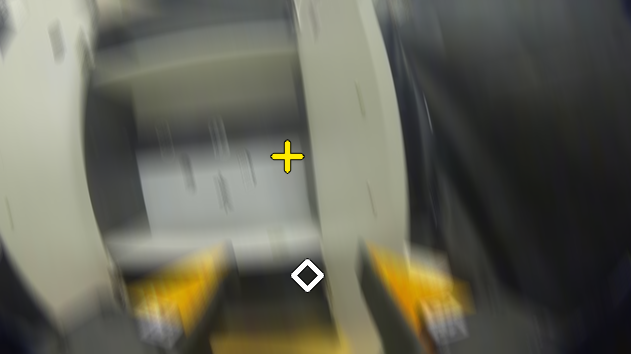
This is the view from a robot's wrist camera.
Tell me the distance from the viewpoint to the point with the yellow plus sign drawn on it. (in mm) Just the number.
700

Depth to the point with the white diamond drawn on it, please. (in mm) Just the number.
633

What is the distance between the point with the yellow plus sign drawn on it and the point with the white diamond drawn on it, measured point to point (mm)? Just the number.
387

